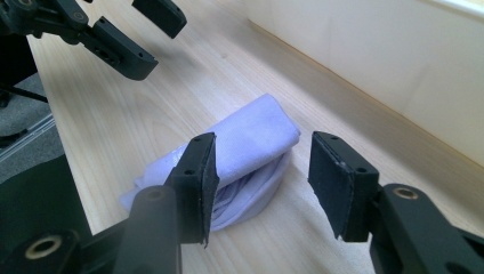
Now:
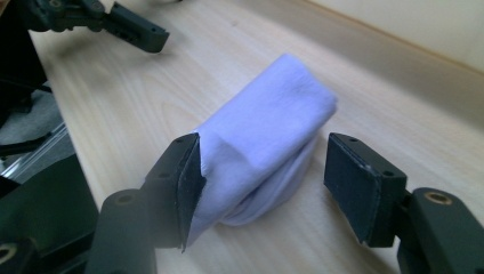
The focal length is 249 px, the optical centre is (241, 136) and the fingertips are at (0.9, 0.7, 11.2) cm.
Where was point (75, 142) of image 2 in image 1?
[67, 150]
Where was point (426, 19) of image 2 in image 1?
[376, 78]
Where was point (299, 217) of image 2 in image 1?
[267, 228]
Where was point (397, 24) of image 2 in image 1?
[356, 77]
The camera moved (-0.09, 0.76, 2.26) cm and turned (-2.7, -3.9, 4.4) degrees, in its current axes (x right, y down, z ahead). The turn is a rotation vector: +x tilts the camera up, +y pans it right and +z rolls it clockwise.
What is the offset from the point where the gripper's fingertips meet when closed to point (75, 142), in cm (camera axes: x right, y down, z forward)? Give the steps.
Same point in image 1: (67, 150)
Lens distortion: small
Without the rotation = (67, 150) rotated by (2.7, 3.9, -4.4) degrees = (93, 150)
Parallax in x = 93 − 75 = 18 px
Pixels from centre = 93 − 241 = -148 px
Depth = (focal length × move right − pixels from centre × move ahead) / parallax = (249 × (-0.09) − (-148) × 2.26) / 18 = (-22.41 − (-334.48)) / 18 = 312.07 / 18 = 17.3 cm
Right of the camera = (x − centre x) × depth / focal length = (75 − 241) × 17.3 / 249 = -11.5 cm
Down from the camera = (y − centre y) × depth / focal length = (142 − 136) × 17.3 / 249 = 0.4 cm
From the fingertips = (right, down, depth) − fingertips = (-11.5, 0.4, 17.3) − (0.9, 0.7, 11.2) = (-12.4, -0.3, 6.1) cm
Would the fingertips close on that exact spot? no
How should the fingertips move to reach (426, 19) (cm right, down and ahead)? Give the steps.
Same point in image 1: (376, 78)
Lens distortion: small
Without the rotation = (376, 78) rotated by (2.7, 3.9, -4.4) degrees = (395, 51)
Parallax in y = 51 − 19 = 32 px
Pixels from centre = 51 − 136 = -85 px
Depth = (focal length × move down − pixels from centre × move ahead) / parallax = (249 × 0.76 − (-85) × 2.26) / 32 = (189.24 − (-192.1)) / 32 = 381.34 / 32 = 11.9 cm
Right of the camera = (x − centre x) × depth / focal length = (426 − 241) × 11.9 / 249 = 8.8 cm
Down from the camera = (y − centre y) × depth / focal length = (19 − 136) × 11.9 / 249 = -5.6 cm
From the fingertips = (right, down, depth) − fingertips = (8.8, -5.6, 11.9) − (0.9, 0.7, 11.2) = (7.9, -6.3, 0.7) cm
Would the fingertips close on that exact spot? no
